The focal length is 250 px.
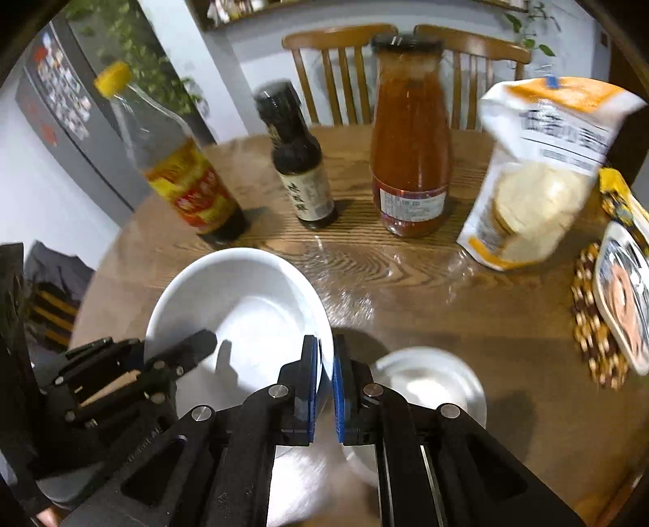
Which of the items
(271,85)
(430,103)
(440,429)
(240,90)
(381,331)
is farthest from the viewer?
(240,90)

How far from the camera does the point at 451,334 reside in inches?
7.44

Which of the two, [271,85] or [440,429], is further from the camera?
[271,85]

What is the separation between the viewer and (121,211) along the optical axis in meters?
1.172

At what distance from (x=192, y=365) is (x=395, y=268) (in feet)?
0.617

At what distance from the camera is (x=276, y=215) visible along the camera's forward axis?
0.297m

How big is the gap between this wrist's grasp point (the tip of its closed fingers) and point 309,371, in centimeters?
4.1

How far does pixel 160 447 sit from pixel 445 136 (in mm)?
226

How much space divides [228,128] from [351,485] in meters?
1.439

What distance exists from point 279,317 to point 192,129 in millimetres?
1349

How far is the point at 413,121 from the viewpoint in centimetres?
13.6

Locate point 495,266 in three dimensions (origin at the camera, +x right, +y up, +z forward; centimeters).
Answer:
(16.3, 1.0, 19.4)

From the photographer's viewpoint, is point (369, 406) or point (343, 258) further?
point (343, 258)

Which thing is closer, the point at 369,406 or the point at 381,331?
the point at 369,406

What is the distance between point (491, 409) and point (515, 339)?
0.066 meters

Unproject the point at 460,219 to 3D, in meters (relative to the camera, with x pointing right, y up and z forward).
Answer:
(0.151, 0.063, 0.238)

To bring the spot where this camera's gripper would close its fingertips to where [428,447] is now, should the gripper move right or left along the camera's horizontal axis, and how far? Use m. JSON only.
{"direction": "right", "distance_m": 0.033}

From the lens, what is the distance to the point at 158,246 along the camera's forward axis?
1.097 ft

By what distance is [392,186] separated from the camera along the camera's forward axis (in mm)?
184

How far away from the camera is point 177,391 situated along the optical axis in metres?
0.125

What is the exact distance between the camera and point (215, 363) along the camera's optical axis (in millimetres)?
155

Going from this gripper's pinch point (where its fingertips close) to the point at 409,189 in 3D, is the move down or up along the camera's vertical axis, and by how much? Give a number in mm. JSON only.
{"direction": "up", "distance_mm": 105}

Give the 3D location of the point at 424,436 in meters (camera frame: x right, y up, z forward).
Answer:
(0.033, -0.051, 0.063)

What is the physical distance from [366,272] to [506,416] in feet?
0.617

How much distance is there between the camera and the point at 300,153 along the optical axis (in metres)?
0.189

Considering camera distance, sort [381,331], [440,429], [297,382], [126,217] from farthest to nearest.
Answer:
[126,217] → [381,331] → [297,382] → [440,429]

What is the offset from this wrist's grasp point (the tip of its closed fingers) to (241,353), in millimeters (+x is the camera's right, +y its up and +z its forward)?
(-55, -14, 25)
